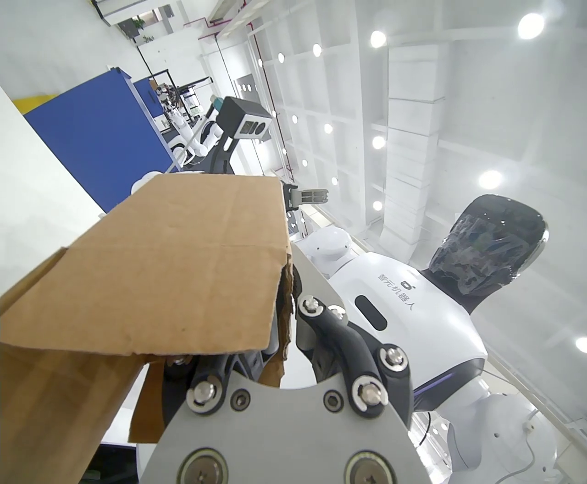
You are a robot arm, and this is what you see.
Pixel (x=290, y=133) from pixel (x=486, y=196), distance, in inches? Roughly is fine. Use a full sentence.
The distance from pixel (x=290, y=133) to pixel (x=486, y=196) is 278 in.
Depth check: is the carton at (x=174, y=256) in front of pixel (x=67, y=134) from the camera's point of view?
yes
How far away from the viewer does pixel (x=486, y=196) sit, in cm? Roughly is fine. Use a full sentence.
The camera is separated from pixel (x=486, y=196) by 44 cm.
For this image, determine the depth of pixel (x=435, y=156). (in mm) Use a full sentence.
In this image, the depth of pixel (x=435, y=156) is roughly 3373 mm.
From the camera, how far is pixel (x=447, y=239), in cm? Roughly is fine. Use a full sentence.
From the lens, pixel (x=447, y=239) is about 49 cm away.
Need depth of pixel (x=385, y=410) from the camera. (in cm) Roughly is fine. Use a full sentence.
Looking through the camera, pixel (x=385, y=410) is about 6 cm away.
